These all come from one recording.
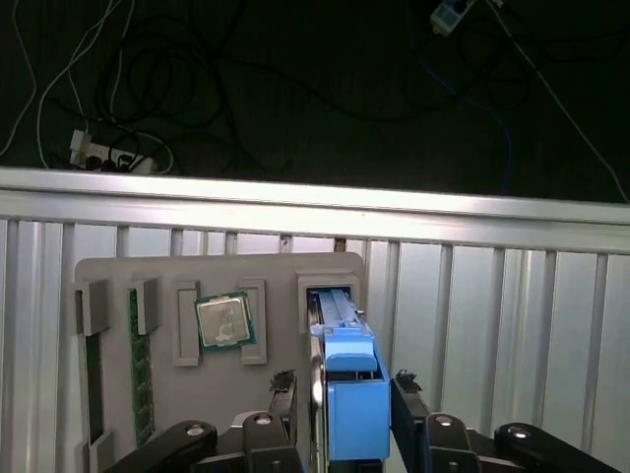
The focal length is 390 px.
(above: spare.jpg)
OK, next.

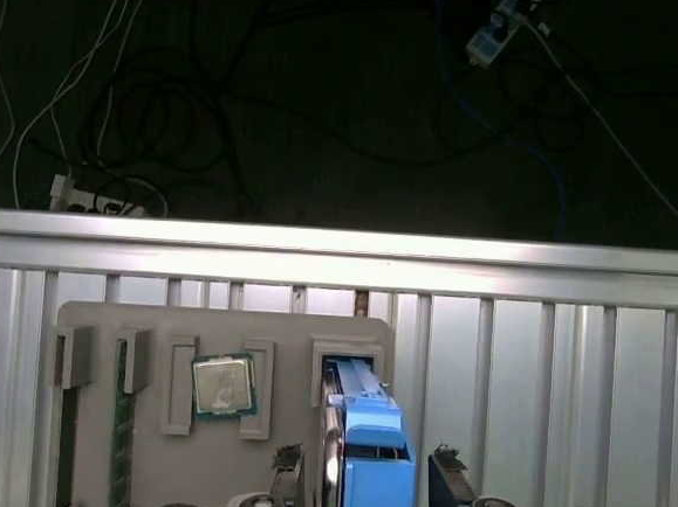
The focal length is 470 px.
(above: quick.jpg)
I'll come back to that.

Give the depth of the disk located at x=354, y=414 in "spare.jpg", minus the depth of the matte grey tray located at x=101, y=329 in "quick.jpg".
-15.2 centimeters

